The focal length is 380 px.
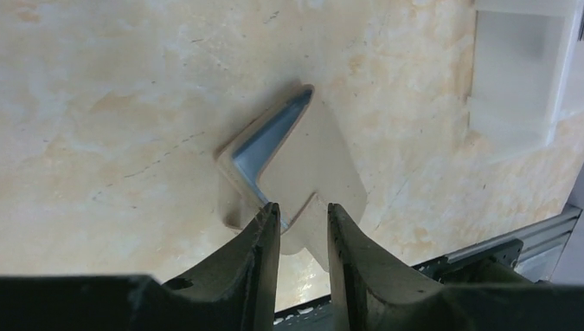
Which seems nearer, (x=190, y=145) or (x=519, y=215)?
(x=190, y=145)

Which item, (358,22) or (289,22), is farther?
(358,22)

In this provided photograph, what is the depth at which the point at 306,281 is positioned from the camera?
0.322m

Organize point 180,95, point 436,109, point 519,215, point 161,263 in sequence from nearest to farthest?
point 180,95, point 161,263, point 436,109, point 519,215

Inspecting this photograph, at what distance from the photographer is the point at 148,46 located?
185 millimetres

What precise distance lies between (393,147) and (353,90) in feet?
0.243

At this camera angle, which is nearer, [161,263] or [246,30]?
[246,30]

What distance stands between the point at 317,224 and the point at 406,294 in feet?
0.557

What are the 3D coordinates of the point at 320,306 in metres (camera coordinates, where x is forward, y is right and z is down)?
(0.346, 0.027, 0.130)

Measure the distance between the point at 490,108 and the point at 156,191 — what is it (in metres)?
0.285

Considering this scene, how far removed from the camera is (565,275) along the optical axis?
2.298 ft

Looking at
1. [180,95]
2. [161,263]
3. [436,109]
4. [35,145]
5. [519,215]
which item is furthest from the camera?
[519,215]

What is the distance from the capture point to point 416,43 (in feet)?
0.919

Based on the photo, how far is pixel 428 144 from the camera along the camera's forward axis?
1.107 feet

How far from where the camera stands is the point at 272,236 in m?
0.117

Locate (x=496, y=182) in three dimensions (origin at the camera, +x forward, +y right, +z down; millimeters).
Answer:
(440, 246, 20)

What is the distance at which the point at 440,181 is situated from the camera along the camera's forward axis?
37.3 centimetres

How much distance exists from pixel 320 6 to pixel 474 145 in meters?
0.244

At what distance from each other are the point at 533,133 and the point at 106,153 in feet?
1.011

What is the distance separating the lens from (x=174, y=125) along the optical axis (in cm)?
20.8

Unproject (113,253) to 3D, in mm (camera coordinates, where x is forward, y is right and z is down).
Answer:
(219, -103, 51)

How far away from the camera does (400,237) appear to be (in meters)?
0.375

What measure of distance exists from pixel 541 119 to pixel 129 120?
0.961 feet
